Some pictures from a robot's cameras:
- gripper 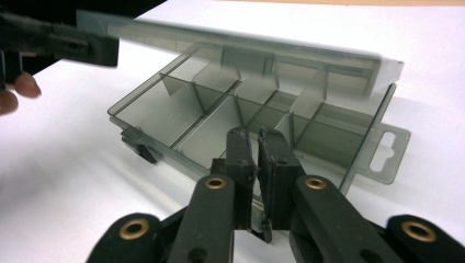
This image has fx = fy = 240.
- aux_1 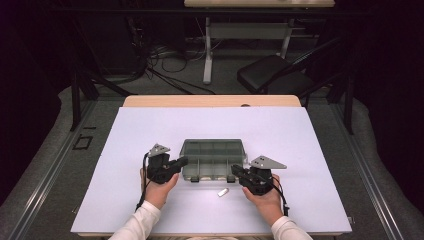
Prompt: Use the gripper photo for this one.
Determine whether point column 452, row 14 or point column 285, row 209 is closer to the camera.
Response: Point column 285, row 209.

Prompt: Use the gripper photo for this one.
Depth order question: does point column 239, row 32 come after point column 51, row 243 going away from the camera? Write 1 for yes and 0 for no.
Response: 1

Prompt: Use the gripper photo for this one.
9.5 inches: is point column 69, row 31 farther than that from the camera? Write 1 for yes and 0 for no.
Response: 0

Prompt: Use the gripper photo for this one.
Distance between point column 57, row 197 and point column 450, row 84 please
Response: 14.0 inches.

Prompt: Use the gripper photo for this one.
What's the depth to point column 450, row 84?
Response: 8.0 inches.

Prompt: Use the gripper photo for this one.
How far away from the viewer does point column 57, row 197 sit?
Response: 8.2 inches.

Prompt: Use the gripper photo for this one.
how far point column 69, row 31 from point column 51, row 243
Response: 6.2 inches.

